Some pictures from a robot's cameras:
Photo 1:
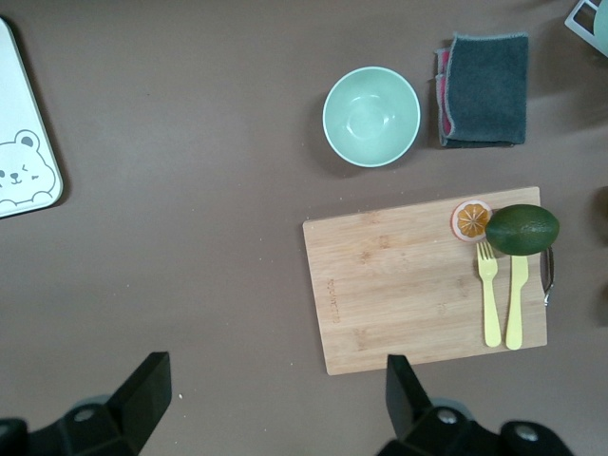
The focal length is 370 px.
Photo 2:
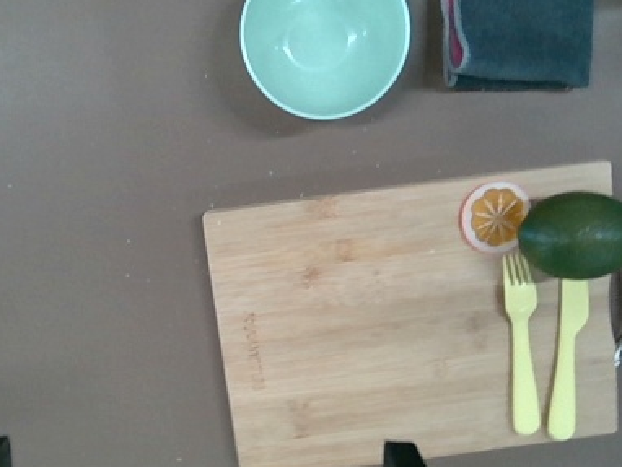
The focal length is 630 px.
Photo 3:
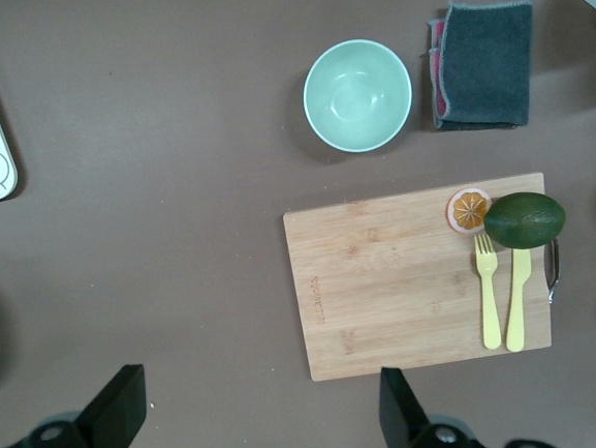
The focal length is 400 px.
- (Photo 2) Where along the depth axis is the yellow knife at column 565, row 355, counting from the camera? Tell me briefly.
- Close to 54.4 cm.
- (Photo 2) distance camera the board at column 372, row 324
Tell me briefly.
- It's roughly 52.7 cm from the lens.
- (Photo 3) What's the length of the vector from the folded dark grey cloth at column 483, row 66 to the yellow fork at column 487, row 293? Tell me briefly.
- That's roughly 27.9 cm.
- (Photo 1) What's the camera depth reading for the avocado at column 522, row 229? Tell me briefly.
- Roughly 45.0 cm from the viewpoint.
